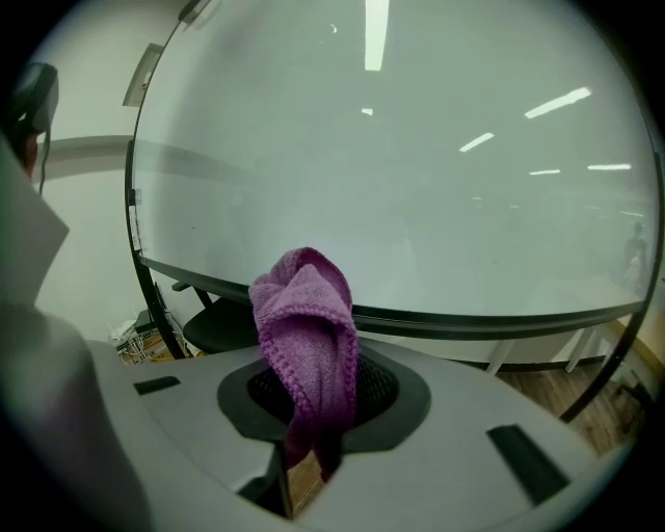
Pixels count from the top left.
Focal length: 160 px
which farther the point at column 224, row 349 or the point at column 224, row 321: The point at column 224, row 321.
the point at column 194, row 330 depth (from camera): 20.8 inches.
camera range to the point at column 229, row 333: 21.7 inches.
